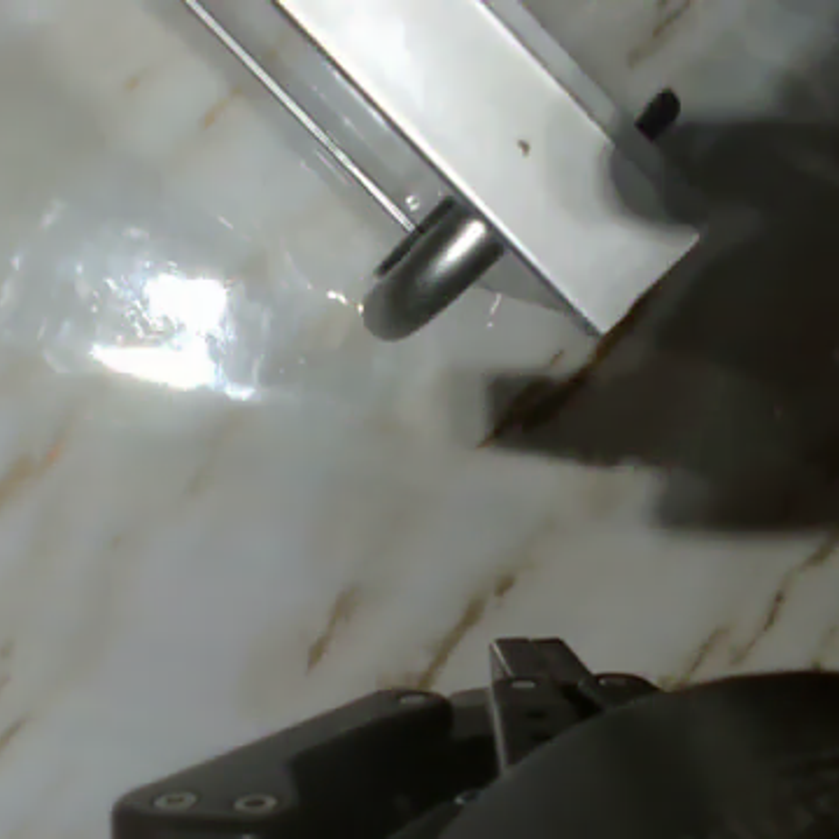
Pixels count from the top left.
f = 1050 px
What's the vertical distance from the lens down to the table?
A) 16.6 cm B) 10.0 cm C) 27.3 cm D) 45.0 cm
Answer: D)
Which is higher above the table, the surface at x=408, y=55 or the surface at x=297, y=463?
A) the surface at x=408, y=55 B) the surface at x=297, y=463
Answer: A)
